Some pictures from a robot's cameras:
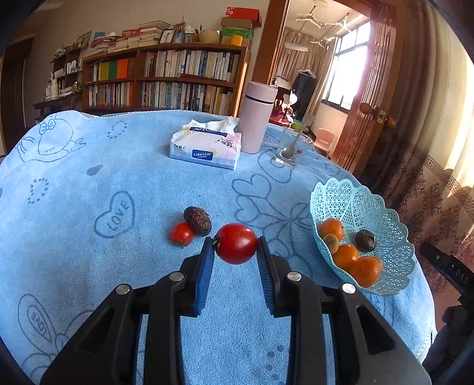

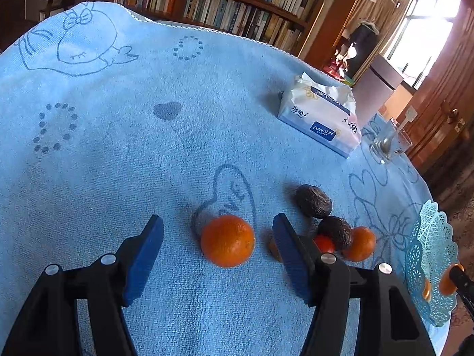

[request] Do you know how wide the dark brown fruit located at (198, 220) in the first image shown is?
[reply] 0.024 m
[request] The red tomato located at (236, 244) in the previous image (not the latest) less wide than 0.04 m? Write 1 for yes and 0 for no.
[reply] 1
